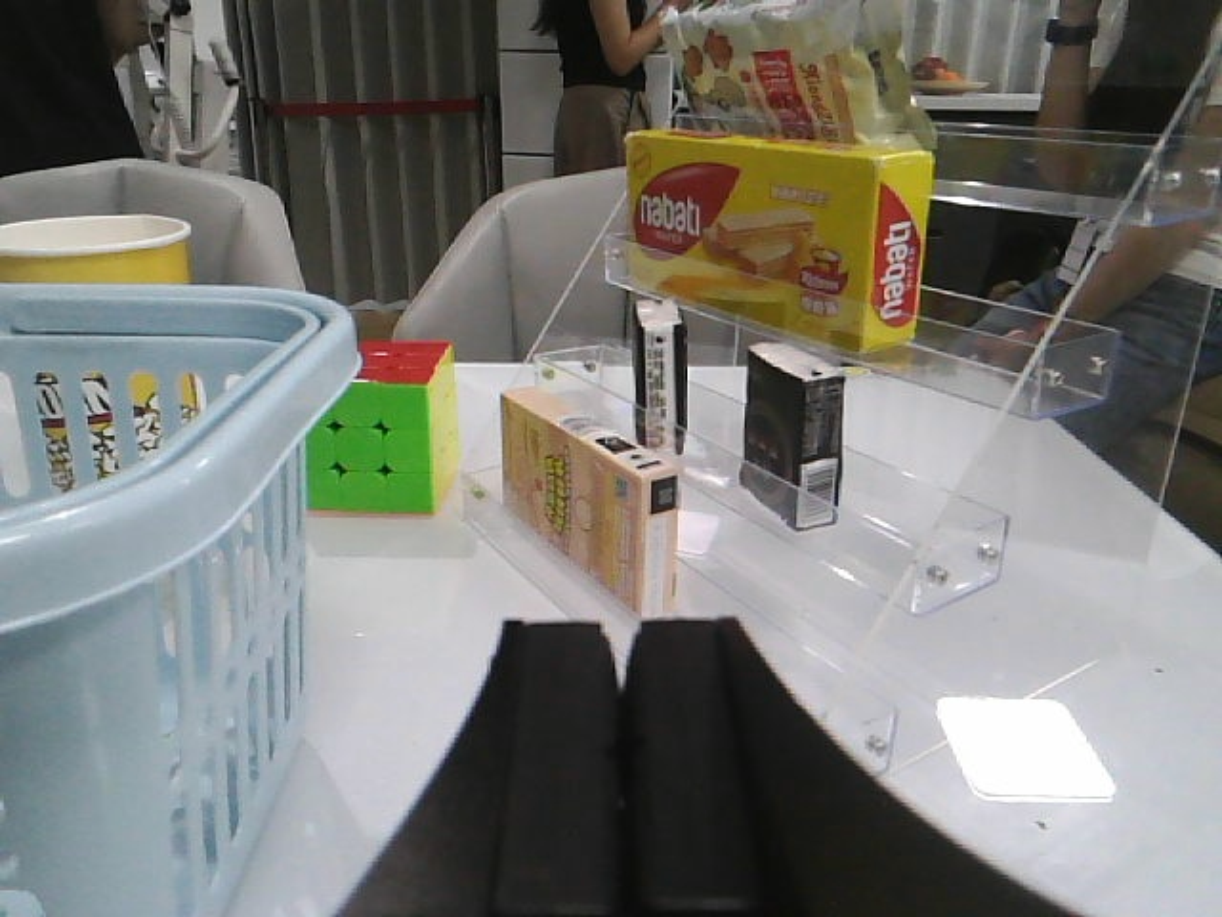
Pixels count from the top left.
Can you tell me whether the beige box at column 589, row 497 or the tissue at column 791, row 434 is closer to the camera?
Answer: tissue
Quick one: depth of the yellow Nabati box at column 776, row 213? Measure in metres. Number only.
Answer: 0.467
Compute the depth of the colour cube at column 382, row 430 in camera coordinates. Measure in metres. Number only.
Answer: 0.579
